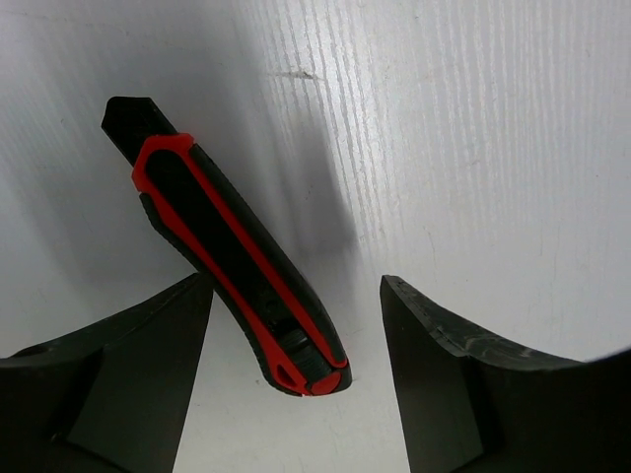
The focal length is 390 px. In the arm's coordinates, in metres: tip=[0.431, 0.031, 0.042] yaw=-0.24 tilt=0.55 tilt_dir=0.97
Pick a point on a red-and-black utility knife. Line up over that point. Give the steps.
Red-and-black utility knife: at (232, 260)
Where the gripper would land: (293, 281)
Offset right in the picture ≈ -0.022 m
Offset up in the picture ≈ 0.011 m
Picture right, in the arm's axes = (cos(yaw), sin(yaw)) = (cos(-0.24), sin(-0.24)) = (0.971, -0.238)
Picture up, in the arm's axes = (-sin(yaw), cos(yaw)) = (0.238, 0.971)
Move = offset right × picture right + offset up × picture up = -0.022 × (0.971, -0.238) + 0.011 × (0.238, 0.971) = (-0.019, 0.016) m
New position = tip + move = (0.431, 0.031) + (-0.019, 0.016) = (0.412, 0.047) m
Distance to move = √((-0.019)² + 0.016²) = 0.025 m
Lined up before the move (within 0.02 m)? 0.025 ≥ 0.02, so no
